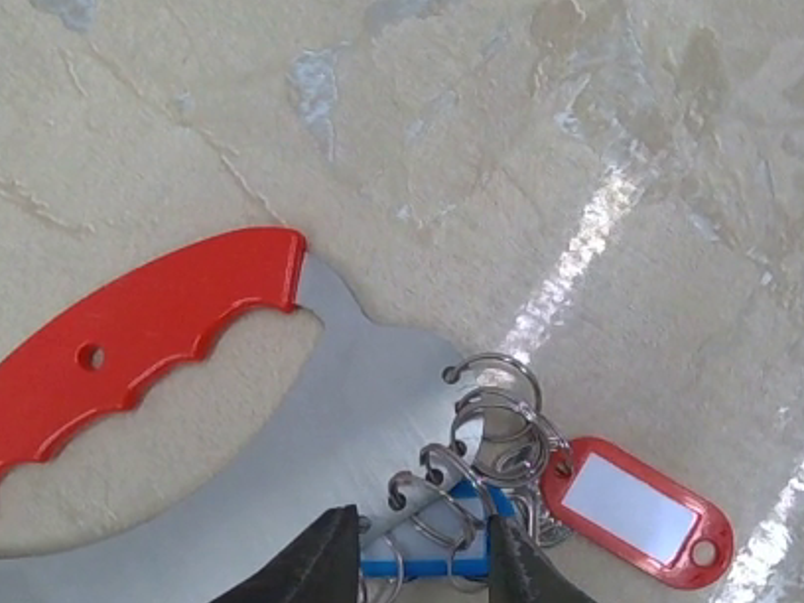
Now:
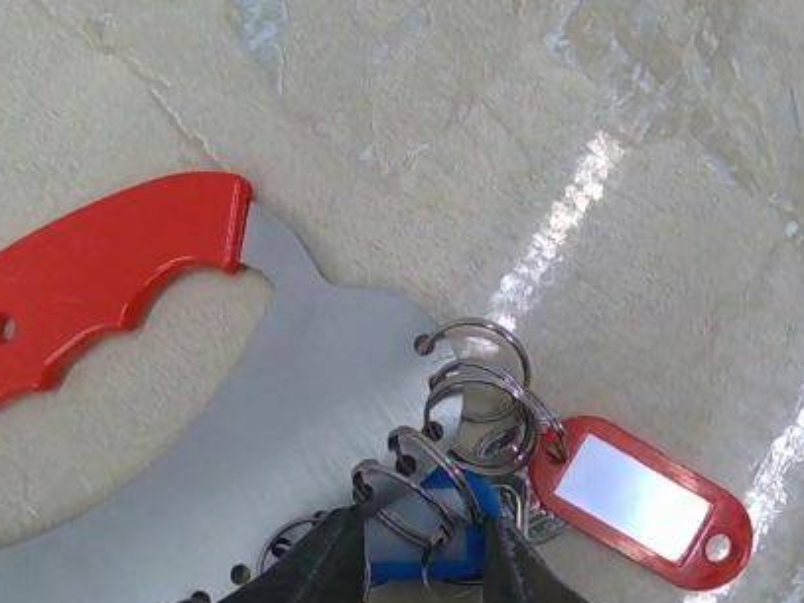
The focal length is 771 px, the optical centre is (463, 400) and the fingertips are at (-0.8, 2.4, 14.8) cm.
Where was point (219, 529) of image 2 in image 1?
[269, 528]
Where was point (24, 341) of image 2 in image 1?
[110, 369]
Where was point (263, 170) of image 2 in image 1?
[315, 225]
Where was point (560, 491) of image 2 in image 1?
[566, 502]
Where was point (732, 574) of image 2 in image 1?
[715, 576]
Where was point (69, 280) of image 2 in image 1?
[150, 317]
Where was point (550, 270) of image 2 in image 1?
[559, 312]
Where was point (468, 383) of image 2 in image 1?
[488, 407]
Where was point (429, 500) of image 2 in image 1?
[456, 507]
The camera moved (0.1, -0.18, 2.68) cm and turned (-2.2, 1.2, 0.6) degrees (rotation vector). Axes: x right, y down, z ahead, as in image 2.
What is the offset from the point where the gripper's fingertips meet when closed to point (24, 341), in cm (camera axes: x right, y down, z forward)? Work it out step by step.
Same point in image 1: (110, 369)
Lens distortion: small
With the camera's turn undone = (110, 369) rotated by (2.2, -1.2, -0.6) degrees = (89, 343)
Shift in x = 89 - 24 = 65 px
Pixels from centre = 89 - 463 = -374 px
Depth = (focal length × move right - pixels from centre × move ahead) / shift = (771 × 0.1 - (-374) × 2.68) / 65 = (77.1 - (-1002.32)) / 65 = 1079.42 / 65 = 16.6 cm
Right of the camera ≈ -9.6 cm
Down from the camera ≈ -1.3 cm
Offset = (right, down, depth) - fingertips = (-9.6, -1.3, 16.6) - (-0.8, 2.4, 14.8) = (-8.8, -3.7, 1.8) cm
Between the fingers? no
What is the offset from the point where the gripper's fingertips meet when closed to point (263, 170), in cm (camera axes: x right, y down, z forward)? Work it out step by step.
Same point in image 1: (315, 225)
Lens distortion: small
With the camera's turn undone = (315, 225) rotated by (2.2, -1.2, -0.6) degrees = (295, 194)
Shift in x = 295 - 263 = 32 px
Pixels from centre = 295 - 463 = -168 px
Depth = (focal length × move right - pixels from centre × move ahead) / shift = (771 × 0.1 - (-168) × 2.68) / 32 = (77.1 - (-450.24)) / 32 = 527.34 / 32 = 16.5 cm
Right of the camera = (x - centre x) × depth / focal length = (263 - 463) × 16.5 / 771 = -4.3 cm
Down from the camera = (y - centre y) × depth / focal length = (170 - 400) × 16.5 / 771 = -4.9 cm
Offset = (right, down, depth) - fingertips = (-4.3, -4.9, 16.5) - (-0.8, 2.4, 14.8) = (-3.5, -7.3, 1.7) cm
Between the fingers? no
